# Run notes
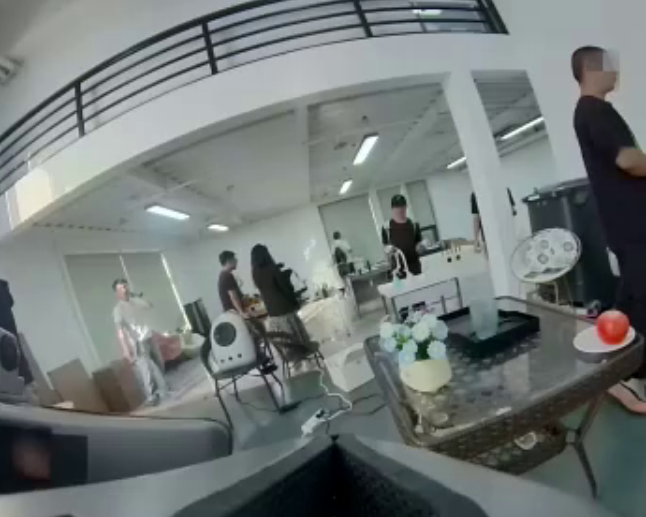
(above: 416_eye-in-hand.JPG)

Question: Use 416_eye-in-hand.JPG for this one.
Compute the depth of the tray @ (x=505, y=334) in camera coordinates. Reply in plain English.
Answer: 2.1 ft, roughly.

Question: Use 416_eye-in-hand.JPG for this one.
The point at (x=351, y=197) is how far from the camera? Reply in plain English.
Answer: The depth is 19.2 ft.

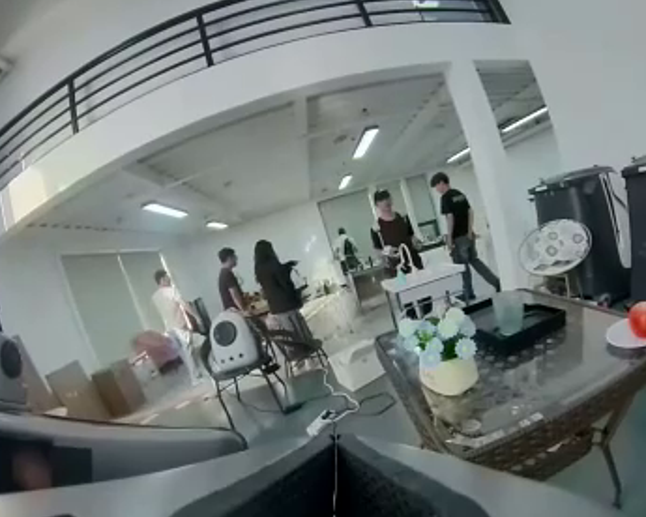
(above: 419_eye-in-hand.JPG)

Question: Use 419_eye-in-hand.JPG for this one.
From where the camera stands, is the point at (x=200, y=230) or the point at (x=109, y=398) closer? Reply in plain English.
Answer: The point at (x=109, y=398), it seems.

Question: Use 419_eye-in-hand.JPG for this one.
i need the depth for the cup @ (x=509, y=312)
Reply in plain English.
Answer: 1.9 ft from the camera.

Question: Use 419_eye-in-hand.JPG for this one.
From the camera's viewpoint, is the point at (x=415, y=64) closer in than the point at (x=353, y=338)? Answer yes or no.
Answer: Yes.

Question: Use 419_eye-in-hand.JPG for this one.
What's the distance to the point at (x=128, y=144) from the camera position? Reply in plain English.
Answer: The depth is 7.1 ft.

